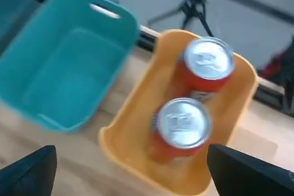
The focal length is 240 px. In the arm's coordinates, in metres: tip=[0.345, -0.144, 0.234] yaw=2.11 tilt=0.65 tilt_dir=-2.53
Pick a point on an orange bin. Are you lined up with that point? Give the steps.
Orange bin: pixel (134, 145)
Spot straight below the gripper: (133, 179)
Offset right in the picture ≈ 0.004 m
Offset up in the picture ≈ 0.050 m
Picture right, in the arm's axes = (cos(yaw), sin(yaw)) = (cos(2.11), sin(2.11)) = (-0.513, 0.858)
Picture up, in the arm's axes = (-sin(yaw), cos(yaw)) = (-0.858, -0.513)
Move = offset right × picture right + offset up × picture up = 0.004 × (-0.513, 0.858) + 0.050 × (-0.858, -0.513) = (-0.045, -0.022) m
Goal = tip + move = (0.345, -0.144) + (-0.045, -0.022) = (0.300, -0.166) m
Distance to move = √((-0.045)² + (-0.022)²) = 0.050 m
Lined up (within 0.02 m)? 0.050 ≥ 0.02, so no
